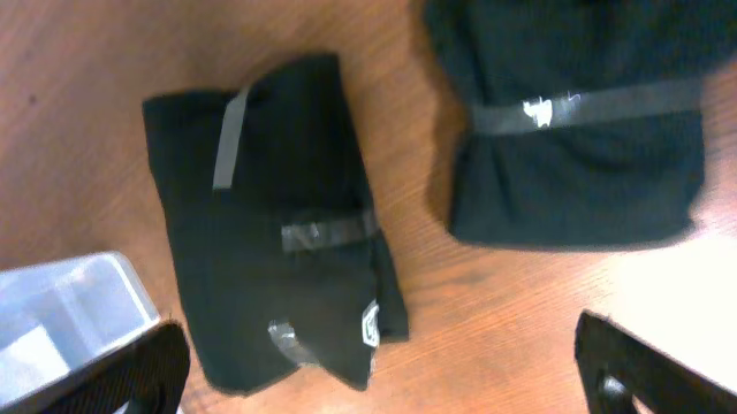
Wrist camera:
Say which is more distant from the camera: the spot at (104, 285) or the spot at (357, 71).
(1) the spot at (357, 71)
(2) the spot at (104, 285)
2
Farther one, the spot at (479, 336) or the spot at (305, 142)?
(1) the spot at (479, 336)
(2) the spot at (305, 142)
1
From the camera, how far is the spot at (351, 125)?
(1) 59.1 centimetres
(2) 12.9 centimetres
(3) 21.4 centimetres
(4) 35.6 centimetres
3
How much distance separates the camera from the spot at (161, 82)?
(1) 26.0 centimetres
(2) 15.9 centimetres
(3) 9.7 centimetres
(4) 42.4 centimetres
1
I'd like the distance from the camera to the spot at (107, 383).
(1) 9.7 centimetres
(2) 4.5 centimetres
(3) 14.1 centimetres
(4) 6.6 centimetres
4
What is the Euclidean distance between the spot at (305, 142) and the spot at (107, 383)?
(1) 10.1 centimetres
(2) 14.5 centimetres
2
